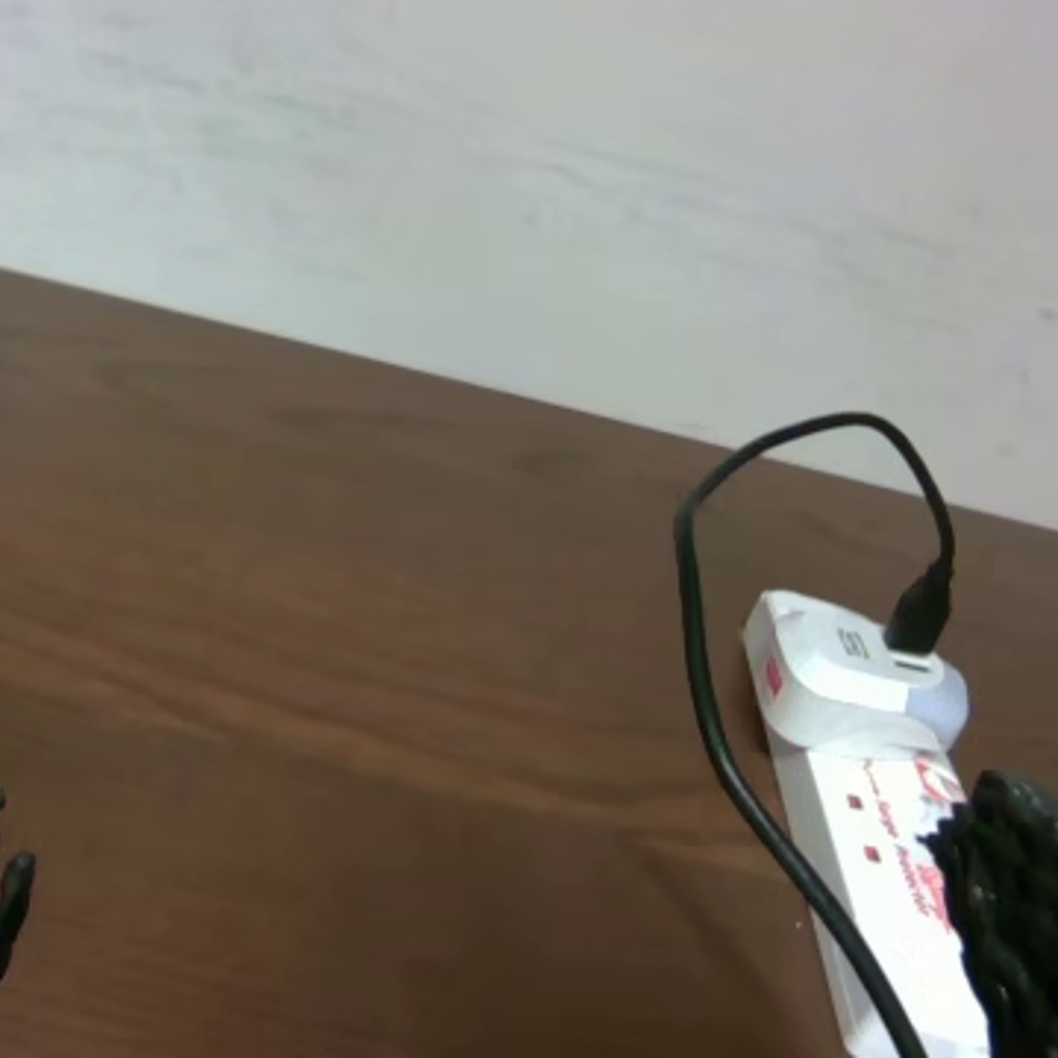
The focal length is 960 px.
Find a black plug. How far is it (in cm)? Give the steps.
Location: (924, 603)
Edge pixels: (903, 651), (942, 566)
Span in the image = sqrt((942 - 903)^2 + (651 - 566)^2) = 94 px
Actual span: about 3.4 cm
Distance = focal length * actual span / span in the image = 960 * 3.4 / 94 = 34.7 cm
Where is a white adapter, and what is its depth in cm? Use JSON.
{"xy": [859, 703], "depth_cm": 32.6}
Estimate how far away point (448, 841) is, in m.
0.298
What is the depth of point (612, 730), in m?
0.356
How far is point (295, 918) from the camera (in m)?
0.265
